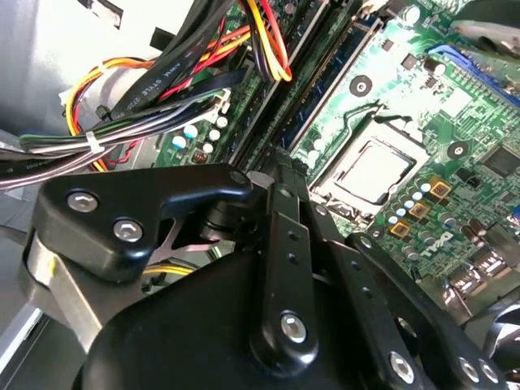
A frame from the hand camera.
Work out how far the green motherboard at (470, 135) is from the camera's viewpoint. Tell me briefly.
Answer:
The green motherboard at (470, 135) lies at roughly 18.6 cm from the camera.
